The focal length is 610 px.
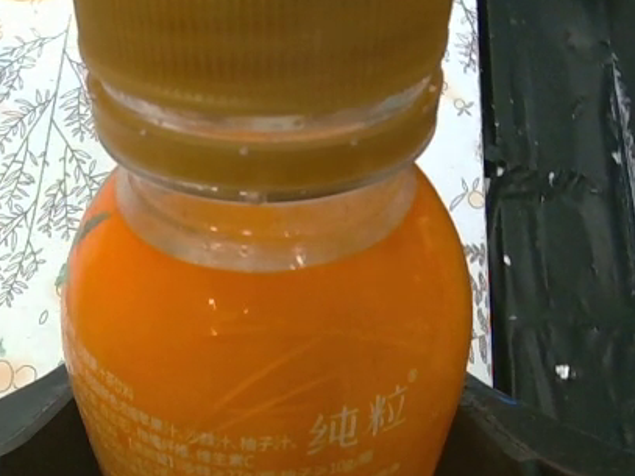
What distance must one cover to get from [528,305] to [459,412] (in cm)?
18.3

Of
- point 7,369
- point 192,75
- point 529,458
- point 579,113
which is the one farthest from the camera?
point 579,113

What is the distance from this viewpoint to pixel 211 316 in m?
0.067

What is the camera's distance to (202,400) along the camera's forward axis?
68mm

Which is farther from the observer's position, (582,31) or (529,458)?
(582,31)

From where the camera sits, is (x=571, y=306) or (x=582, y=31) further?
(x=582, y=31)

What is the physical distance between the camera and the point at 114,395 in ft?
0.239

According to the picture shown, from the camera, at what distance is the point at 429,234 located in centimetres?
8.1

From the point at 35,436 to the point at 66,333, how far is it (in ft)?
0.049

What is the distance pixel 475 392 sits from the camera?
103 mm

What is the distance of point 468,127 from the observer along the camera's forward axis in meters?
0.301

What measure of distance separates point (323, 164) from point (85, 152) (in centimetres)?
24.1

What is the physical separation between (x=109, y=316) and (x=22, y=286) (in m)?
0.200

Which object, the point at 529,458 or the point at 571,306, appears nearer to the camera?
the point at 529,458

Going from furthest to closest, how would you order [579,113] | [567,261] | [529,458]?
[579,113], [567,261], [529,458]

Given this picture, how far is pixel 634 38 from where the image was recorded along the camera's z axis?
33.6 cm

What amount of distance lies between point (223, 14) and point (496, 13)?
319mm

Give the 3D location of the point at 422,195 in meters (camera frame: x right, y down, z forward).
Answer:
(0.014, -0.005, 0.082)

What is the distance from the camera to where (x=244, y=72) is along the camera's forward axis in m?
0.053

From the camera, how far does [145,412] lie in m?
0.071

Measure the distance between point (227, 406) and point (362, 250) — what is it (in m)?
0.024

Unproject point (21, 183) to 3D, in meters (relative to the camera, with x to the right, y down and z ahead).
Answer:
(-0.132, -0.024, 0.265)

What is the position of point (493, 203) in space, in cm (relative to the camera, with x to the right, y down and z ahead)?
(8.0, -1.5, 28.7)
